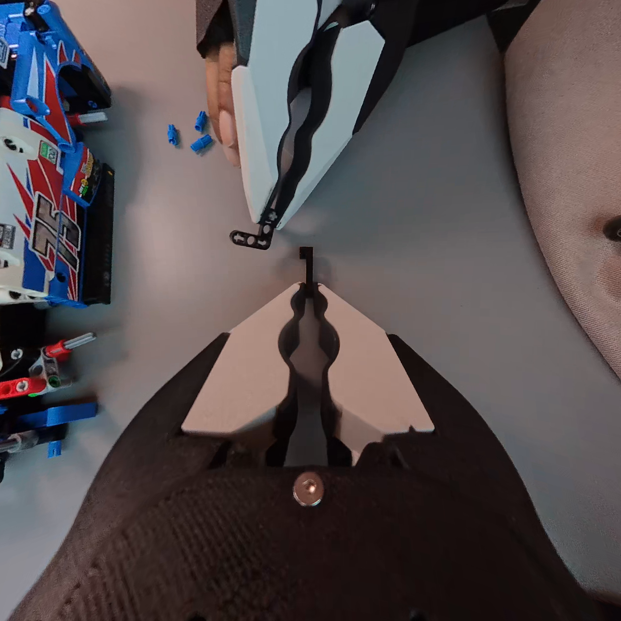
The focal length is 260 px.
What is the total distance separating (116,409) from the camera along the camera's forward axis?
14.5 cm

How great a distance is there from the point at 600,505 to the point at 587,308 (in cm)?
9.9

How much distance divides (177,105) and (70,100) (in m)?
0.072

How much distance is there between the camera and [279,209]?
0.148 metres

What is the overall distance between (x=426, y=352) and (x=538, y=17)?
21.1 cm

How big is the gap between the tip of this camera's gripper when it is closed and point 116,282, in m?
0.121

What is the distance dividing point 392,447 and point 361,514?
0.060 feet

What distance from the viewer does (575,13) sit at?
0.463ft

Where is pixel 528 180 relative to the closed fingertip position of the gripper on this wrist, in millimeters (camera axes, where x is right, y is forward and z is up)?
(132, 5, 64)

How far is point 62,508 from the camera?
13.4 centimetres

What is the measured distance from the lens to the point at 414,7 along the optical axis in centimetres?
12.4

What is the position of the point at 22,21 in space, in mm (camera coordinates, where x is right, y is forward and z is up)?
(-164, 148, 164)

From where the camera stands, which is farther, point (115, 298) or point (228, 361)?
point (115, 298)

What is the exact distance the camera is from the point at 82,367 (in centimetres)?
15.0

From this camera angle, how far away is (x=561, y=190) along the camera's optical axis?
145mm

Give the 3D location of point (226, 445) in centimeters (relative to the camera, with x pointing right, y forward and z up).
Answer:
(-2.0, 6.2, -3.2)

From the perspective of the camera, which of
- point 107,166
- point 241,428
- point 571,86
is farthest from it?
point 107,166

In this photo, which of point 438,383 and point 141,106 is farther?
point 141,106

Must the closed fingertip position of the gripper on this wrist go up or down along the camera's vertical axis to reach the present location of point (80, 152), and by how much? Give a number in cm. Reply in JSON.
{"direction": "up", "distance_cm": 8.0}

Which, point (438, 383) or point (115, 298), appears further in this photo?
point (115, 298)

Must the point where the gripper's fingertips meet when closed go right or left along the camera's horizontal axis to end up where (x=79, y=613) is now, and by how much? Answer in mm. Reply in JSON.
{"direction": "left", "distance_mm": 33}

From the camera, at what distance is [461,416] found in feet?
0.223

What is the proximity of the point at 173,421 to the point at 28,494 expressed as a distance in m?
0.148

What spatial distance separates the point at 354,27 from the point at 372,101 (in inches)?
1.13

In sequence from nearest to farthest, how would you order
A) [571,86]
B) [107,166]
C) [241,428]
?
[241,428]
[571,86]
[107,166]

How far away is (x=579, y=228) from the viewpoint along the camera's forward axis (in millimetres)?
141

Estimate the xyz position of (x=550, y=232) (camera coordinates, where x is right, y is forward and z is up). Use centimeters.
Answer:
(13.7, 14.9, 4.5)
